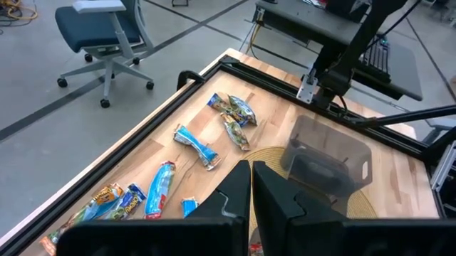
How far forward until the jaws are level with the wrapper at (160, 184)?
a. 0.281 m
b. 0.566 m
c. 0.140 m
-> a
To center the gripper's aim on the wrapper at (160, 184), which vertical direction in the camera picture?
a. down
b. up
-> a
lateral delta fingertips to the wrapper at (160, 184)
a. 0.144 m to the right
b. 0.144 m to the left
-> b
